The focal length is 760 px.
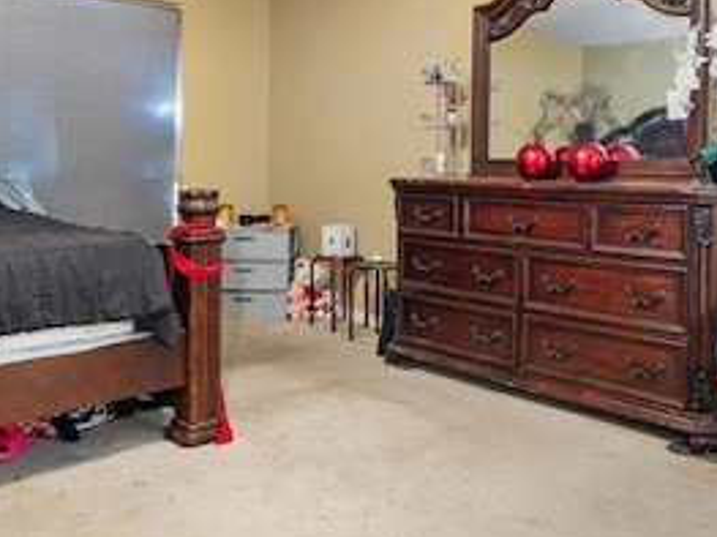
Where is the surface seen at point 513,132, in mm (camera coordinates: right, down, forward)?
(866, -771, 4141)

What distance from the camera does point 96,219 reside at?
5.12 metres

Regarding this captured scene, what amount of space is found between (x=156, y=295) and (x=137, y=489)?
650mm

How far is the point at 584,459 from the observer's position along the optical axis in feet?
9.57

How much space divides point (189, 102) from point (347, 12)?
1315 mm

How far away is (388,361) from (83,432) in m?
1.64

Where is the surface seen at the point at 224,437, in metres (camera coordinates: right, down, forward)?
(-0.51, 0.62, 3.04)

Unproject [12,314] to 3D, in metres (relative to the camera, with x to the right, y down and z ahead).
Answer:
(-1.12, 0.13, 2.55)

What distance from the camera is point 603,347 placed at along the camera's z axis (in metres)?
3.26

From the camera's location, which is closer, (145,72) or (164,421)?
(164,421)

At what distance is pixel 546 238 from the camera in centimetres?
345

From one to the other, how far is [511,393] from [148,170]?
3006mm

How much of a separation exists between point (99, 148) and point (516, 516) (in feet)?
12.3

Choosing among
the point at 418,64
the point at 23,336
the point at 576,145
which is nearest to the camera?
the point at 23,336

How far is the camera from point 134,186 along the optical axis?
527 centimetres

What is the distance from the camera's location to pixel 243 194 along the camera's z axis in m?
5.84

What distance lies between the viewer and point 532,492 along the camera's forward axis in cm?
264

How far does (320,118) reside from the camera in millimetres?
5469

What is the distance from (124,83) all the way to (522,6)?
8.95ft

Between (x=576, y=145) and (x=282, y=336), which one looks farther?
(x=282, y=336)

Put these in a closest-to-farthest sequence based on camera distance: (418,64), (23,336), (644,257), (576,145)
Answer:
(23,336) < (644,257) < (576,145) < (418,64)

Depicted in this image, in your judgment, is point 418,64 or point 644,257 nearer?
point 644,257

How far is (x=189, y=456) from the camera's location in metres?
2.92
